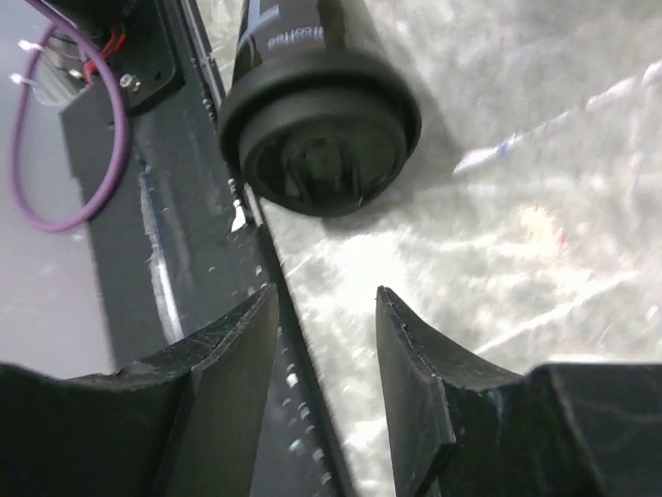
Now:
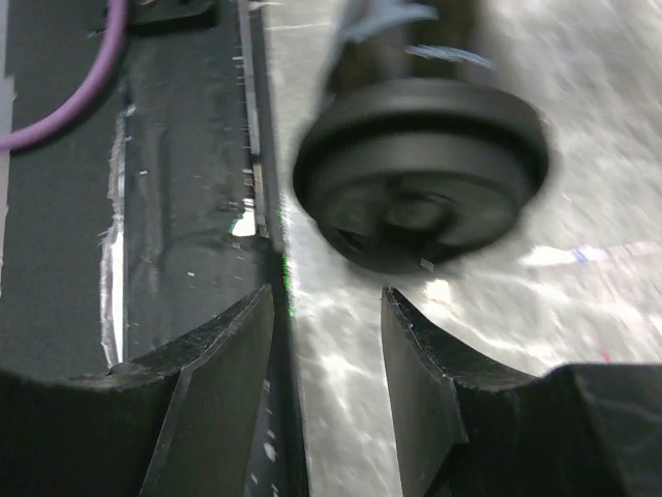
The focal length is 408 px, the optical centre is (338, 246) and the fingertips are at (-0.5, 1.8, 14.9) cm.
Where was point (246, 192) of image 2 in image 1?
[234, 196]
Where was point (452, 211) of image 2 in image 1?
[347, 149]
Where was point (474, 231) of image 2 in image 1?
[376, 160]
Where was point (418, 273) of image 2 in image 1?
[366, 210]
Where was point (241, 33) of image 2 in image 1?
[205, 81]
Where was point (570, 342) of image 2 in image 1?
[510, 222]
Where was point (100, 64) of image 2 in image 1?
[118, 145]
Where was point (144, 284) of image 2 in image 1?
[184, 285]
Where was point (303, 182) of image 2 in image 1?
[237, 166]
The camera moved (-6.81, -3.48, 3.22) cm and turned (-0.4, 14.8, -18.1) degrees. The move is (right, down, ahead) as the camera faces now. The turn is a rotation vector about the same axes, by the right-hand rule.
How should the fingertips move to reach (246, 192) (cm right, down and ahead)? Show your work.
In image 1: (234, 196)
Lens distortion: small
Corrected for the turn = (234, 196) rotated by (0.4, -14.8, 18.1) degrees = (137, 137)
Shift in x = 137 - 246 = -109 px
Pixels from centre = 137 - 338 = -201 px
Depth = (focal length * move right - pixels from centre * move ahead) / shift = (408 * (-6.81) - (-201) * 3.22) / (-109) = (-2778.48 - (-647.22)) / (-109) = -2131.26 / (-109) = 19.6 cm
Right of the camera = (x - centre x) * depth / focal length = (246 - 338) * 19.6 / 408 = -4.4 cm
Down from the camera = (y - centre y) * depth / focal length = (192 - 246) * 19.6 / 408 = -2.6 cm
From the fingertips = (right, down, depth) - fingertips = (-4.4, -2.6, 19.6) - (-0.5, 1.8, 14.9) = (-3.9, -4.4, 4.7) cm
If I closed now, would that point be between the fingertips? no
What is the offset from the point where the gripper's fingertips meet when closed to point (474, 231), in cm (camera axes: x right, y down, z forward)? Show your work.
In image 1: (376, 160)
Lens distortion: small
Corrected for the turn = (376, 160) rotated by (0.4, -14.8, 18.1) degrees = (297, 156)
Shift in x = 297 - 474 = -177 px
Pixels from centre = 297 - 338 = -41 px
Depth = (focal length * move right - pixels from centre * move ahead) / shift = (408 * (-6.81) - (-41) * 3.22) / (-177) = (-2778.48 - (-132.02)) / (-177) = -2646.46 / (-177) = 15.0 cm
Right of the camera = (x - centre x) * depth / focal length = (474 - 338) * 15.0 / 408 = 5.0 cm
Down from the camera = (y - centre y) * depth / focal length = (231 - 246) * 15.0 / 408 = -0.6 cm
From the fingertips = (right, down, depth) - fingertips = (5.0, -0.6, 15.0) - (-0.5, 1.8, 14.9) = (5.5, -2.4, 0.1) cm
If I closed now, would that point be between the fingertips? no
